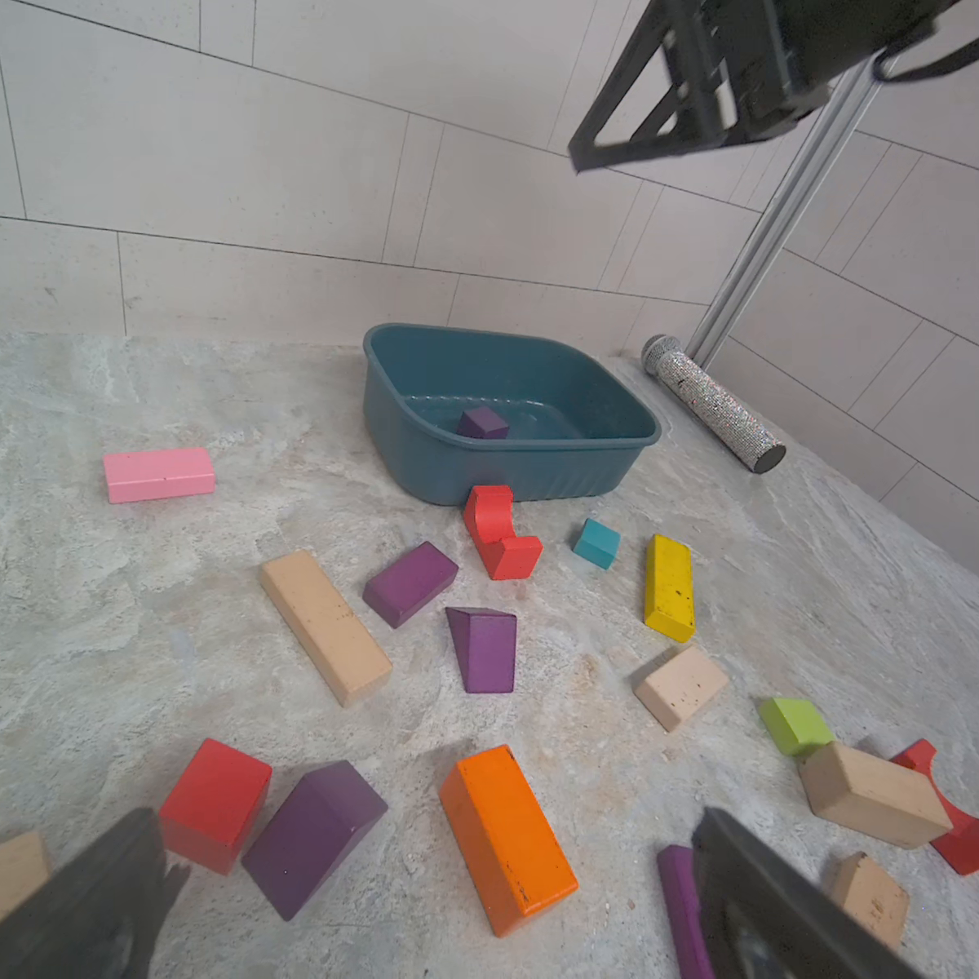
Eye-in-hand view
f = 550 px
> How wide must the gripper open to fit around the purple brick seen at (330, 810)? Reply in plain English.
About 1.2 inches.
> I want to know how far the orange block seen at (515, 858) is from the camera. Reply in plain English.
Its depth is about 8.6 inches.
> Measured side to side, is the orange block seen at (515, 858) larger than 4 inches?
no
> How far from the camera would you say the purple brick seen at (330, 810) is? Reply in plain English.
The depth is 8.3 inches.
